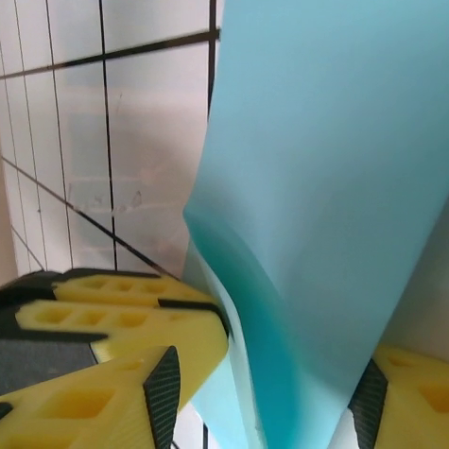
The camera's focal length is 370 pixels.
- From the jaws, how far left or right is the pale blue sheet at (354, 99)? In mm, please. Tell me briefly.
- From here, 20 mm to the right.
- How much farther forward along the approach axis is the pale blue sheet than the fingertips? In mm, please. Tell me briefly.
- 21 mm from the fingertips.
